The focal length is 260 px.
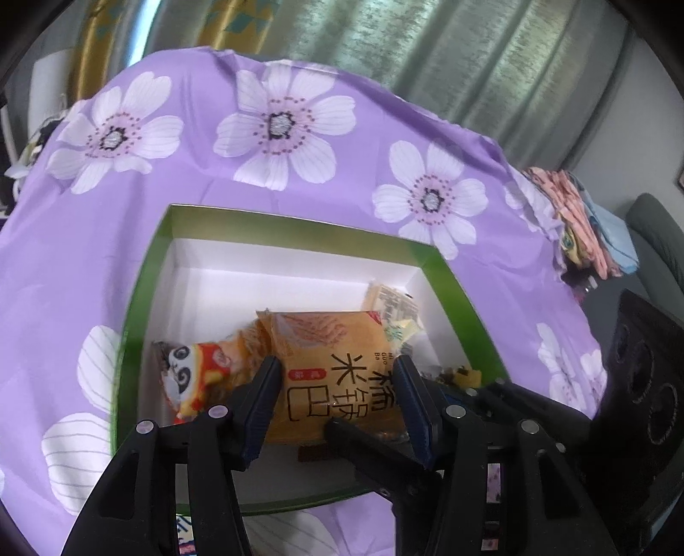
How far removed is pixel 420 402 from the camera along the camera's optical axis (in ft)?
0.270

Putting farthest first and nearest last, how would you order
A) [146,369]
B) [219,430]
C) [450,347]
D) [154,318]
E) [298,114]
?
[298,114]
[450,347]
[154,318]
[146,369]
[219,430]

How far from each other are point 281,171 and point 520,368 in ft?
1.547

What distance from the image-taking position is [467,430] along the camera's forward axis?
0.065 metres

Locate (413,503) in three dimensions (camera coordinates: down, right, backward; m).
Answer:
(0.071, 0.025, -0.065)

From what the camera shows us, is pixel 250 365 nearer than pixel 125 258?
Yes

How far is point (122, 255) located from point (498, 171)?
624mm

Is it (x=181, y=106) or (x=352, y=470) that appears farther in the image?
(x=181, y=106)

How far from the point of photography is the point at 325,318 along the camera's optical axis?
0.133m

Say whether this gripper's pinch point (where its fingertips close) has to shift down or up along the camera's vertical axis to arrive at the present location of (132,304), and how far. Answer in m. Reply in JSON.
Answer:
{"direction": "up", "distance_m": 0.028}

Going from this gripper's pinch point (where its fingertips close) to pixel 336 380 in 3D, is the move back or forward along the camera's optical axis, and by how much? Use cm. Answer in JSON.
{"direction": "back", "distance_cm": 1.8}

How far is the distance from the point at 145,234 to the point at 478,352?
13.77 inches

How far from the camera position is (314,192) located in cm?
40.6

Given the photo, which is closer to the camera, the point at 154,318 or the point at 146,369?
the point at 146,369

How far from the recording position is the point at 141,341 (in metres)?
0.121

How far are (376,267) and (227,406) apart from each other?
0.227m

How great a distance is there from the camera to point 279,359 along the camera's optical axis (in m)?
0.116

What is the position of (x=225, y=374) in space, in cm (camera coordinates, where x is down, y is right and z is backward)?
(4.8, -6.6, -13.7)

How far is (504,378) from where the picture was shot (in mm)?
185

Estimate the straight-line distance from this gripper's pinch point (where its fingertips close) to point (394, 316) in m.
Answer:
0.137

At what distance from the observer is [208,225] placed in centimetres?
18.8

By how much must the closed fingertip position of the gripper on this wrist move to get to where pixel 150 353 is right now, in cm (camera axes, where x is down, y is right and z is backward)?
(0.5, -12.2, -0.4)

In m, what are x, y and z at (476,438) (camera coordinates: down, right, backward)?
(0.043, 0.040, -0.061)

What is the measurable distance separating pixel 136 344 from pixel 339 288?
20.1 cm

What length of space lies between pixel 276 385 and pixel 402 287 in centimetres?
23.7

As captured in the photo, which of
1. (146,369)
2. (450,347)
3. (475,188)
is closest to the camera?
(146,369)

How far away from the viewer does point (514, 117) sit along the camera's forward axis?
28.22 inches
